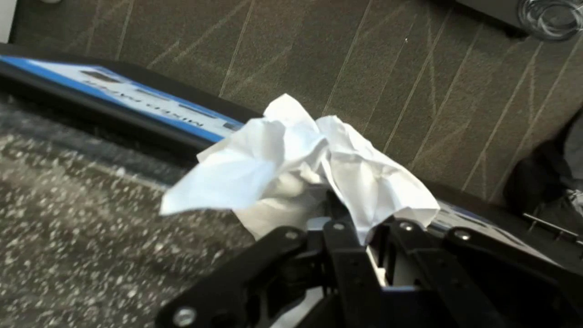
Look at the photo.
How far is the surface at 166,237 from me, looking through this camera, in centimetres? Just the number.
17.9

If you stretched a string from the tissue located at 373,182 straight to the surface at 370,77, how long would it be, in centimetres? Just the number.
92.4

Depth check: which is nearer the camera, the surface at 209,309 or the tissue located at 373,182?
surface at 209,309

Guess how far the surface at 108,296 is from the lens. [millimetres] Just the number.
185

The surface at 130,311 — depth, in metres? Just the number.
0.187

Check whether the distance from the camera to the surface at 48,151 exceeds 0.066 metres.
yes

